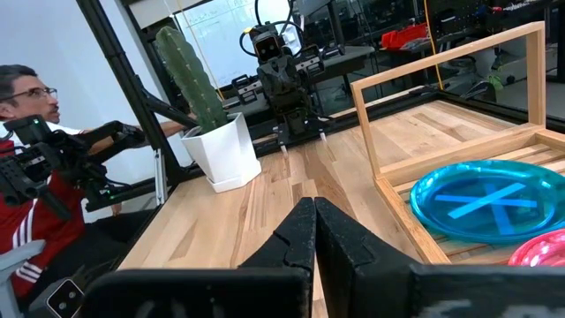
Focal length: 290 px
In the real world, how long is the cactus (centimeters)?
21.7
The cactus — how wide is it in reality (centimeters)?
6.1
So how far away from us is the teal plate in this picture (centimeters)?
33.9
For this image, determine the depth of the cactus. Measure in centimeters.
56.3
